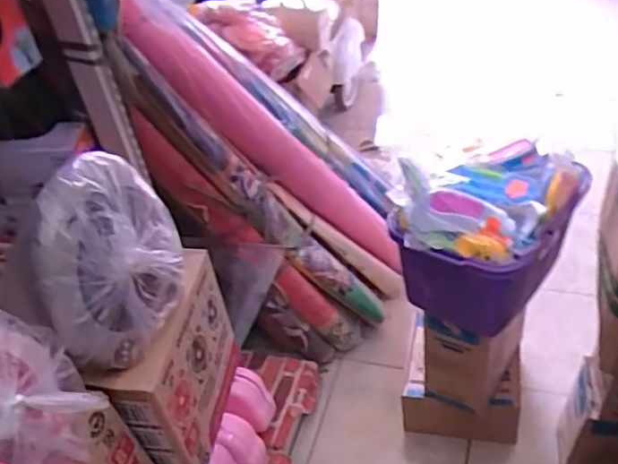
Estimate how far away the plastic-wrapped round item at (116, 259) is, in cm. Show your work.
Opposite edges: (104, 151), (104, 369)
Actual size ≈ 28.2 cm
Size in the image = 369 − 151 = 218 px
Focal length ≈ 630 px
Depth = focal length × actual size / size in the image = 630 × 28.2 / 218 = 81.5 cm
